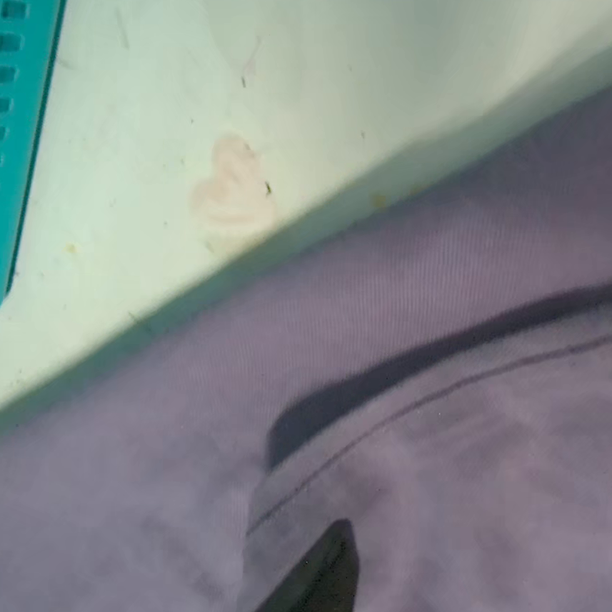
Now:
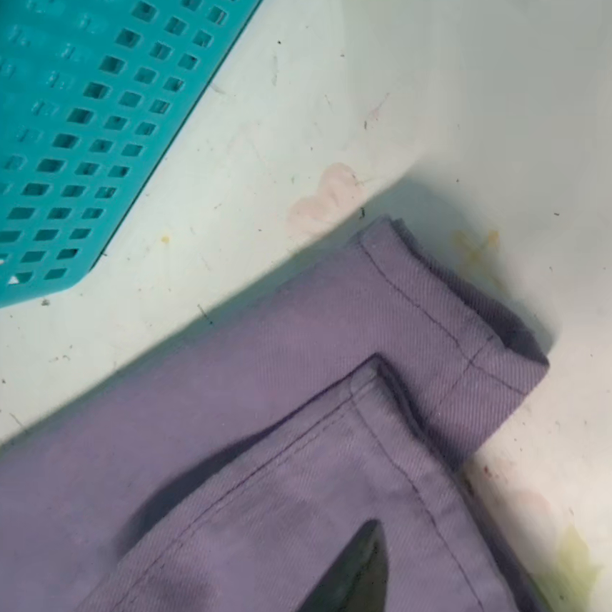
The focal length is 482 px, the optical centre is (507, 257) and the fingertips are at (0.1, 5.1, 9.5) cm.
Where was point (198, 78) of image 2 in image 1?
[34, 59]
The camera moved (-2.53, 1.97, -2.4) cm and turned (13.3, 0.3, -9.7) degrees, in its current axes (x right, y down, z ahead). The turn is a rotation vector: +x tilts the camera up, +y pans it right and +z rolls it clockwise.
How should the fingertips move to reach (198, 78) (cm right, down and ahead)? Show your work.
Same point in image 1: (34, 59)
Lens distortion: small
Without the rotation = (34, 59) rotated by (-13.3, -0.3, 9.7) degrees = (95, 110)
Parallax in x = 95 - 198 = -103 px
Pixels from centre = 95 - 507 = -412 px
Depth = (focal length * move right - pixels from centre * move ahead) / parallax = (482 * (-2.53) - (-412) * (-2.4)) / (-103) = (-1219.46 - 988.8) / (-103) = -2208.26 / (-103) = 21.4 cm
Right of the camera ≈ -13.8 cm
Down from the camera ≈ -7.4 cm
From the fingertips = (right, down, depth) - fingertips = (-13.8, -7.4, 21.4) - (0.1, 5.1, 9.5) = (-13.9, -12.5, 11.9) cm
Would the fingertips close on that exact spot? no
